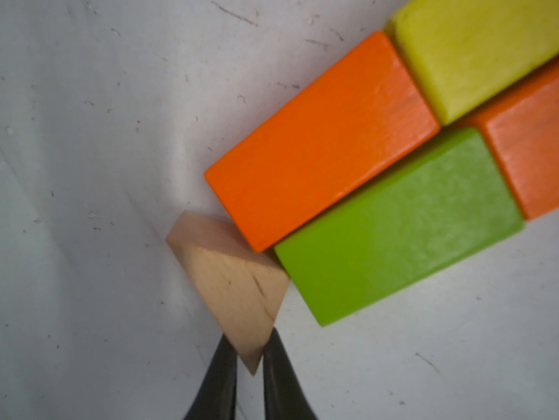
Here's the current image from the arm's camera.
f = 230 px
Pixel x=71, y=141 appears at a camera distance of 98 mm.
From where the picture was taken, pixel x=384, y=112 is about 65 mm away.
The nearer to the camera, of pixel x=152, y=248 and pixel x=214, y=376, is pixel x=214, y=376.
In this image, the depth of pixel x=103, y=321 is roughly 116 mm.
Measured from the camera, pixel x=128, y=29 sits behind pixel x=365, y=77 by 25 mm.
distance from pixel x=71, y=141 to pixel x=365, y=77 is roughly 123 mm
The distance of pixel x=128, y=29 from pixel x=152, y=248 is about 88 mm.
